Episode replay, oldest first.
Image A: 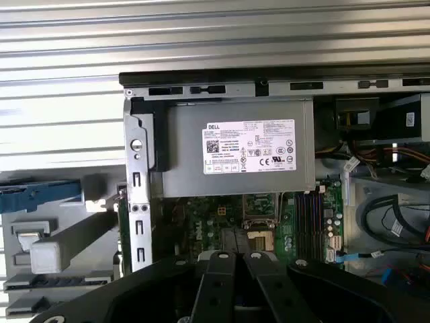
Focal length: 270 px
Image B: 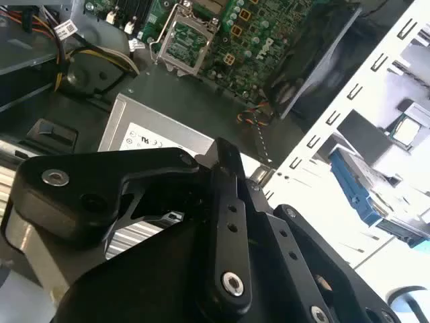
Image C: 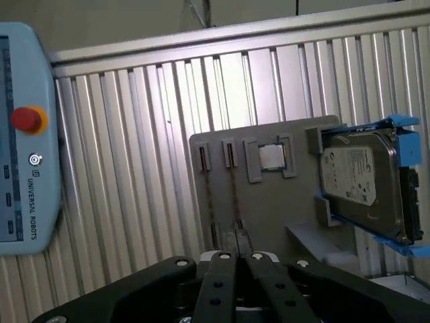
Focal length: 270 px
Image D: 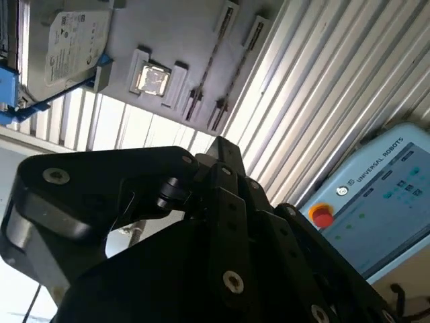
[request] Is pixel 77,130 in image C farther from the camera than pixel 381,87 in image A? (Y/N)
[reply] Y.
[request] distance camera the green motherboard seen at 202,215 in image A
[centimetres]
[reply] 36.9 cm.
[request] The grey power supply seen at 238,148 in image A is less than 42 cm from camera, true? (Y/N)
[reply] Y.
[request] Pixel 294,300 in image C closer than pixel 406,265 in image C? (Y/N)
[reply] Y.
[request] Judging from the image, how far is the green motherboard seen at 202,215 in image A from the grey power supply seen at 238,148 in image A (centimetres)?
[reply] 17.2 cm.
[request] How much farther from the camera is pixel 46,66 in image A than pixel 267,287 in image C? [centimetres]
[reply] 28.2 cm.
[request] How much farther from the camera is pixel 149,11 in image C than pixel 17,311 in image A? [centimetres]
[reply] 72.1 cm.
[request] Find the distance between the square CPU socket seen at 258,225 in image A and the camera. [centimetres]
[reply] 37.1 cm.
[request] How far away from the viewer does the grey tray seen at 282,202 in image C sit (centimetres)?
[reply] 36.5 cm.
